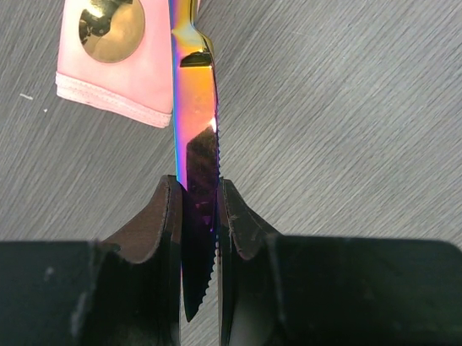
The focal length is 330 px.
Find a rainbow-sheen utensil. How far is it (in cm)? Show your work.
Pixel: (194, 83)
Endpoints: (174, 131), (216, 129)
Span in pixels = √((216 − 174)² + (131 − 129)²) = 42 px
Actual span ≈ 1.8 cm
Depth = focal length × actual span ÷ span in pixels = 330 × 1.8 ÷ 42 = 14.1 cm
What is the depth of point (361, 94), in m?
0.204
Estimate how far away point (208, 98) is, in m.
0.138
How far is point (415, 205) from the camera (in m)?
0.219
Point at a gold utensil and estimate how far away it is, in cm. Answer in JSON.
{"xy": [111, 21], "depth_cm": 19.8}
